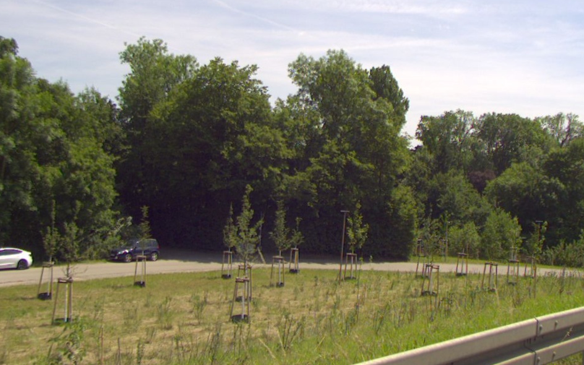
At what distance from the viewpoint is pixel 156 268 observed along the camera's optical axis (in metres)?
44.3

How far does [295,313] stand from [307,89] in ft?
126

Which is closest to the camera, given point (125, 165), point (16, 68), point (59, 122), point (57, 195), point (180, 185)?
point (16, 68)

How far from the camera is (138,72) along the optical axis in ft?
200

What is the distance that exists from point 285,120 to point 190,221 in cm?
1298

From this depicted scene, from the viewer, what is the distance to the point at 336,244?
59566 millimetres

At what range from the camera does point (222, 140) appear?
2200 inches

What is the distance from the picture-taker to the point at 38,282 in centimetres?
3559

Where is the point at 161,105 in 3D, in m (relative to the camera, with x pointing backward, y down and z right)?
(-58.42, -7.10, -12.50)

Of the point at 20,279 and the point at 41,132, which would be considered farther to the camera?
the point at 41,132

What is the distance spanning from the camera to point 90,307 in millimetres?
27096

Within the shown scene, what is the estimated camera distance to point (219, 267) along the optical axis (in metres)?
47.5

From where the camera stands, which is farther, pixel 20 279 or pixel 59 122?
pixel 59 122

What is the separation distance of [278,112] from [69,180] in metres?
20.8

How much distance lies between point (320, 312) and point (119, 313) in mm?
8718

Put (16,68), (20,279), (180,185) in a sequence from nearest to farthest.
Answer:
1. (20,279)
2. (16,68)
3. (180,185)

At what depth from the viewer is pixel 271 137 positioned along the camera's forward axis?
174 ft

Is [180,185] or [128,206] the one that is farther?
[128,206]

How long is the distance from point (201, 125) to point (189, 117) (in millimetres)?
1794

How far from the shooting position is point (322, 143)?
2337 inches

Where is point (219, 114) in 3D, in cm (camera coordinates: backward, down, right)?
(-5311, -563, -631)

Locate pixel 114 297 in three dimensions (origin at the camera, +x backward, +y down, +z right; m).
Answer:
(-32.98, 6.06, -9.70)

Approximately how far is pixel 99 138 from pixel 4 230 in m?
12.7
